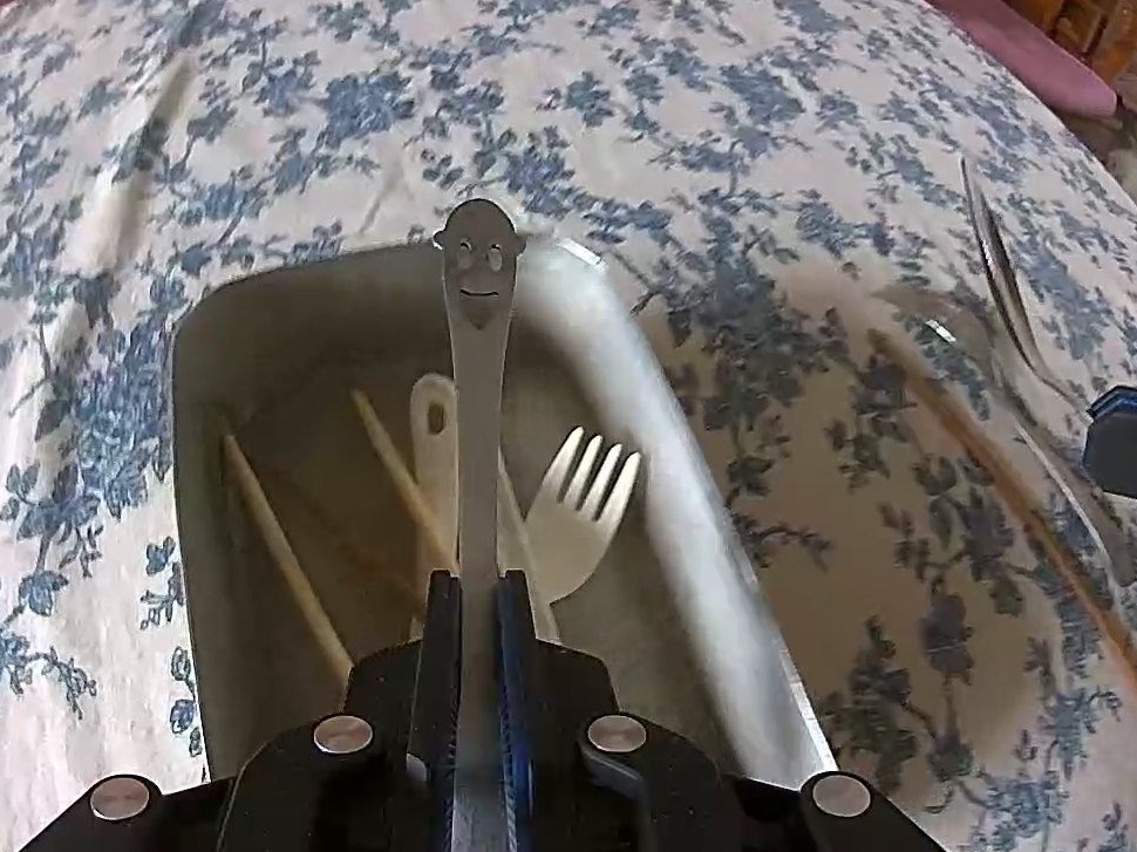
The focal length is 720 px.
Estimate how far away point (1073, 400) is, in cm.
25.6
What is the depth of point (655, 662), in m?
0.188
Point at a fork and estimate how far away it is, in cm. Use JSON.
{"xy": [573, 518], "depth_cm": 20.1}
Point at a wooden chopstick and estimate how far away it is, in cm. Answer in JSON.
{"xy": [945, 407], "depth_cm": 24.8}
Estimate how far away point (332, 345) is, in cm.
21.6
